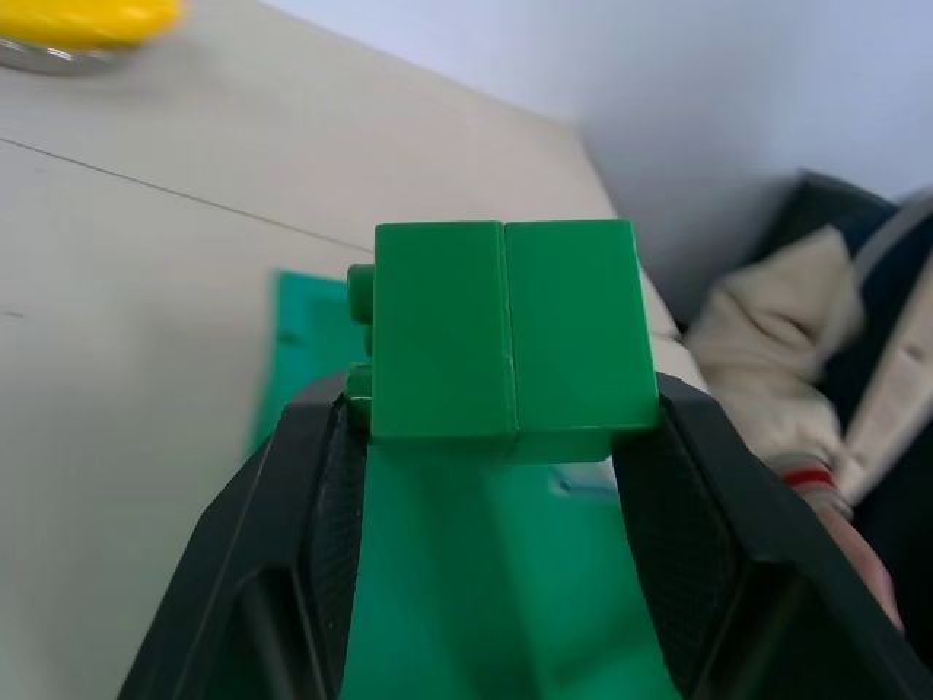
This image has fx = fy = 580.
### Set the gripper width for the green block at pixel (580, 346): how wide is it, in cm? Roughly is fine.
~2 centimeters

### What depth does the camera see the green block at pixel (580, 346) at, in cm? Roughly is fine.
~8 centimeters

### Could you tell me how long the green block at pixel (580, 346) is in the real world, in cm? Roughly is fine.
~4 centimeters

